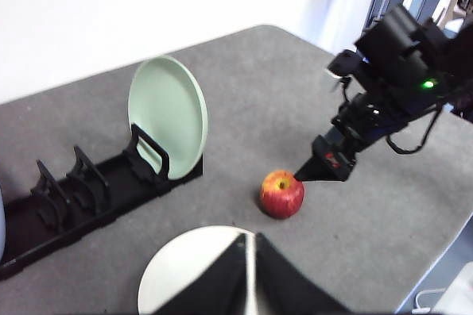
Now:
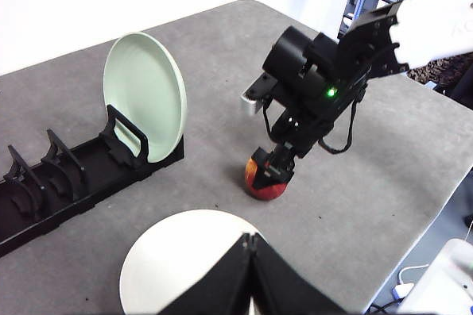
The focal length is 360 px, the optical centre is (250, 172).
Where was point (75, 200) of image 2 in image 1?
[97, 214]
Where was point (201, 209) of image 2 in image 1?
[218, 225]
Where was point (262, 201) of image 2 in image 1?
[278, 219]
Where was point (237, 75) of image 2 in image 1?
[255, 97]
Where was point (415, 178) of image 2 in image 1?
[432, 201]
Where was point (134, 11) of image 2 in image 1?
[158, 35]
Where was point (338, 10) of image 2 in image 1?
[354, 35]
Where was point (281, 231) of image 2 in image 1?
[296, 249]
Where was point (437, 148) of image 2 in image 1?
[455, 171]
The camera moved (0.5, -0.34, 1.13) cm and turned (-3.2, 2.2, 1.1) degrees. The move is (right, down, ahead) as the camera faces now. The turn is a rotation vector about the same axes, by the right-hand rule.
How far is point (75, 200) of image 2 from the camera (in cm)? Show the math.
Same point in image 1: (97, 214)
Lens distortion: small
Without the rotation = (97, 214) rotated by (3.2, -2.2, -1.1) degrees = (82, 197)
Disparity in x = 82 - 75 = 7 px, too small to triangulate
Depth by eye ≈ 52.2 cm
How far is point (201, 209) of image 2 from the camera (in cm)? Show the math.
Same point in image 1: (218, 225)
Lens distortion: small
Without the rotation = (218, 225) rotated by (3.2, -2.2, -1.1) degrees = (205, 206)
Disparity in x = 205 - 201 = 4 px, too small to triangulate
Depth by eye ≈ 56.3 cm
